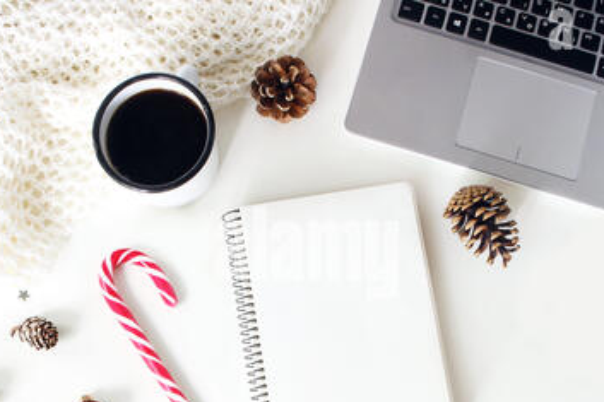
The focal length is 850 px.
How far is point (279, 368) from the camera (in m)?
0.666
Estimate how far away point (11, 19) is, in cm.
65.7
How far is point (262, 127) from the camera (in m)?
0.698
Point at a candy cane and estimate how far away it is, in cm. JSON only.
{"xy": [144, 341], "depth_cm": 66.6}
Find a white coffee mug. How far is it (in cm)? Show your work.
Pixel: (192, 171)
Edges: (139, 76), (182, 204)
Apparent size = √((182 - 139)² + (204 - 76)²) = 135 px
Physical size ≈ 9.7 cm
Depth = focal length × physical size / apparent size = 850 × 9.7 / 135 = 61.1 cm
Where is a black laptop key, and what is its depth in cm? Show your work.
Pixel: (541, 50)
Edges: (491, 33), (594, 65)
Apparent size = √((594 - 491)² + (65 - 33)²) = 108 px
Physical size ≈ 8.6 cm
Depth = focal length × physical size / apparent size = 850 × 8.6 / 108 = 67.7 cm
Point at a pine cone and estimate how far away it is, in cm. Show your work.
Pixel: (483, 221)
Edges: (459, 190), (510, 259)
Apparent size = √((510 - 459)² + (259 - 190)²) = 86 px
Physical size ≈ 6.6 cm
Depth = focal length × physical size / apparent size = 850 × 6.6 / 86 = 65.2 cm
